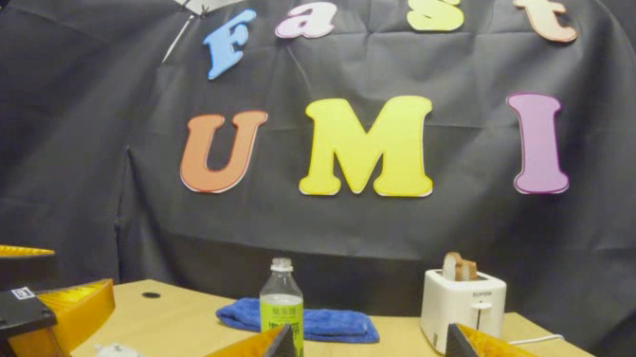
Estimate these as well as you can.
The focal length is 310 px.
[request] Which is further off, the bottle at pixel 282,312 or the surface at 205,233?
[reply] surface at 205,233
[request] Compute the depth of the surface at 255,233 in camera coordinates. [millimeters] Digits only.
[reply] 847
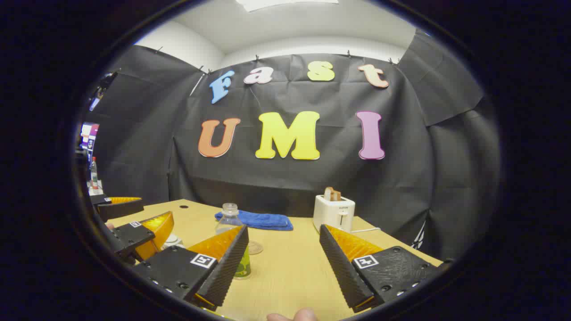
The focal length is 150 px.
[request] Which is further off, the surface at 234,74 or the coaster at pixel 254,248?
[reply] surface at 234,74
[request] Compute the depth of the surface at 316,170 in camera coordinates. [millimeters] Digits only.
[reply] 721
